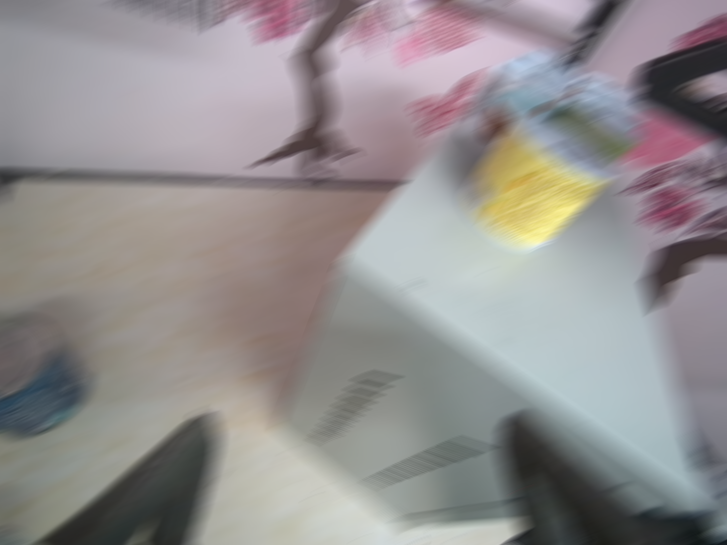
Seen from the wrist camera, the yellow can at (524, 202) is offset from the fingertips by 11.7 centimeters right.
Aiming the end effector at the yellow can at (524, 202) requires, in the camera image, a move up.
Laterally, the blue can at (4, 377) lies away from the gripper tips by 32.6 centimeters left.
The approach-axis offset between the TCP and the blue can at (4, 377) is 15.1 centimeters.
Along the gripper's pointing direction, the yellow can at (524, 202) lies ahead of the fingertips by 13.8 centimeters.
